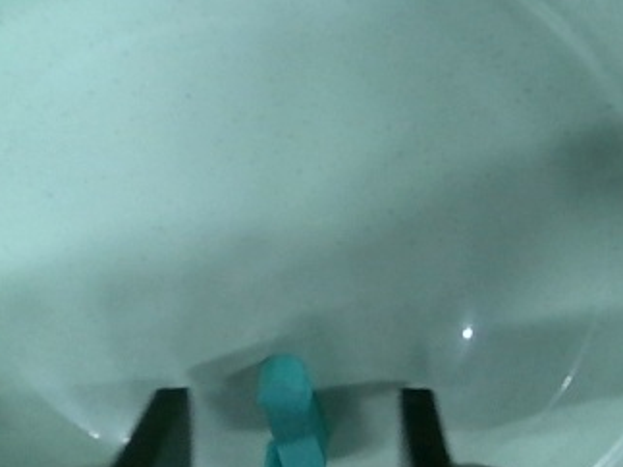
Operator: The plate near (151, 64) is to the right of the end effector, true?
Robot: No
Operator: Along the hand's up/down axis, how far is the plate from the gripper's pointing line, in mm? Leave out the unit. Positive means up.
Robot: 79
